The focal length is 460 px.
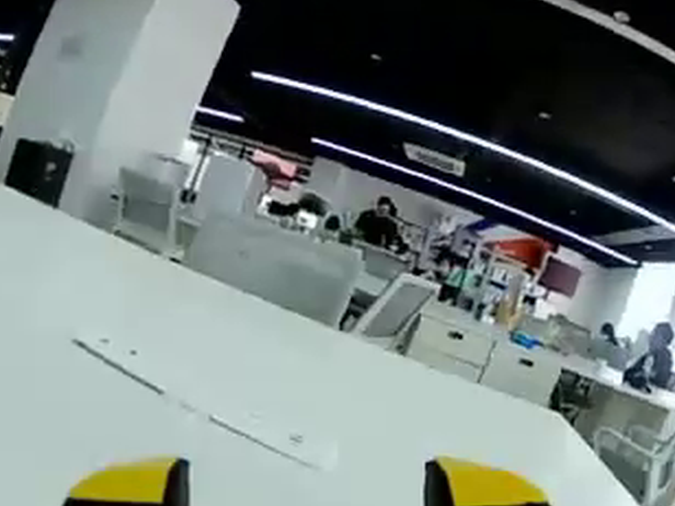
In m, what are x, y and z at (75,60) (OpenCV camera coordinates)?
(-1.839, -1.399, 2.705)

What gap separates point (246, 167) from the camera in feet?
8.339

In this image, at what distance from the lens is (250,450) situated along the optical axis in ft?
1.222

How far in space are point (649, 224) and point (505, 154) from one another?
215.8 centimetres

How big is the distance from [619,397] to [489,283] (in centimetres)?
250.1

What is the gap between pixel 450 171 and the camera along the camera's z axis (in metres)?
4.801

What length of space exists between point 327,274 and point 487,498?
42.00 inches

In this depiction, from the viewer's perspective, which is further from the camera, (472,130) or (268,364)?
(472,130)

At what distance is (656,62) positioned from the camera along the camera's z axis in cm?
239.0

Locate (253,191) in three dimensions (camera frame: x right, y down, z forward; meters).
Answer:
(-0.488, -0.359, 2.649)

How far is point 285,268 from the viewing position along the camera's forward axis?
118.6 centimetres

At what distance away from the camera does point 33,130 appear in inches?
107.33

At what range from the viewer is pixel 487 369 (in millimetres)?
2240

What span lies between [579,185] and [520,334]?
110.16 inches

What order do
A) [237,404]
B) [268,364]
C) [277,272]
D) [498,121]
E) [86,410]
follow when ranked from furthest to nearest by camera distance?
1. [498,121]
2. [277,272]
3. [268,364]
4. [237,404]
5. [86,410]

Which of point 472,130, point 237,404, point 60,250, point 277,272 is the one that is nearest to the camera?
point 237,404

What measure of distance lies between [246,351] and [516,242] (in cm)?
473.4

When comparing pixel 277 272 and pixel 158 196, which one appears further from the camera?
pixel 158 196

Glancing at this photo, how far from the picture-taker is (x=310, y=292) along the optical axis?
1.151 m

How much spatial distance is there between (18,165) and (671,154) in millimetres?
5219

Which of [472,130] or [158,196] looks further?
[472,130]

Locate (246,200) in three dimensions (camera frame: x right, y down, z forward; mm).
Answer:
(-513, -300, 2581)

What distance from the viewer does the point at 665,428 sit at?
2.055 m
